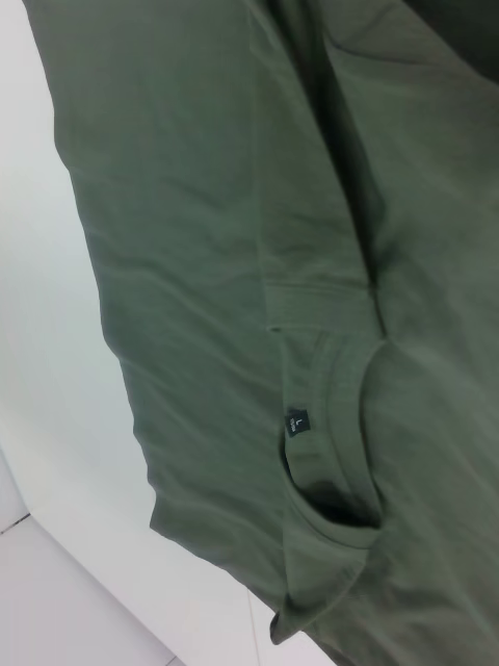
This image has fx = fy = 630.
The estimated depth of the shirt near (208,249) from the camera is 0.415 meters.
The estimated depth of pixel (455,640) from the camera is 0.402 meters.
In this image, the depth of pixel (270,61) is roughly 0.303 meters.
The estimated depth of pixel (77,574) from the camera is 1.103 meters.
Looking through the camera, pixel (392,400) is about 0.349 meters away.
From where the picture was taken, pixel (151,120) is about 0.395 meters away.
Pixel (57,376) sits 0.751 meters from the camera.
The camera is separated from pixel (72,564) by 1.121 meters.
